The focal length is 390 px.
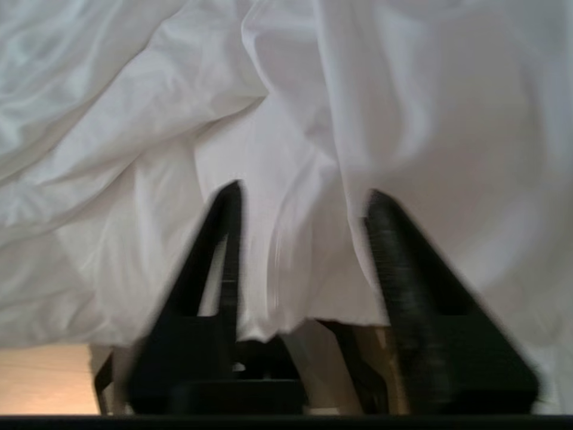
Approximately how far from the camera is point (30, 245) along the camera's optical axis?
0.30 m

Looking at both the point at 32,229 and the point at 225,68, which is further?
the point at 32,229

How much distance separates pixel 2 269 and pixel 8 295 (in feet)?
0.08

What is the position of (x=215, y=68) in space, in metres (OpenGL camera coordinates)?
(-0.039, 0.079, -0.211)

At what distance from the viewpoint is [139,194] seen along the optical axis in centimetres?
27.2

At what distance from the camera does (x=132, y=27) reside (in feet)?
0.75

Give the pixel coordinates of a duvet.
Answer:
(275, 150)

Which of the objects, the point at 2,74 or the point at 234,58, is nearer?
the point at 234,58

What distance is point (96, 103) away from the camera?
0.24m

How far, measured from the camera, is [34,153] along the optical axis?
263 mm

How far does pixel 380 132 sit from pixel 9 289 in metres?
0.32

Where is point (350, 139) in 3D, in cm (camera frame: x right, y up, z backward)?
(2.2, 2.7, -13.9)

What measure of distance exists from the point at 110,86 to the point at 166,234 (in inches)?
4.06

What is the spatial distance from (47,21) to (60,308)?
0.736 ft

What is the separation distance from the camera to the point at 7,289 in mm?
309

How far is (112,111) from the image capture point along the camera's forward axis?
0.778 feet

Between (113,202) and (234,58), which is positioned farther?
(113,202)

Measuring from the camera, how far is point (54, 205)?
0.919 feet
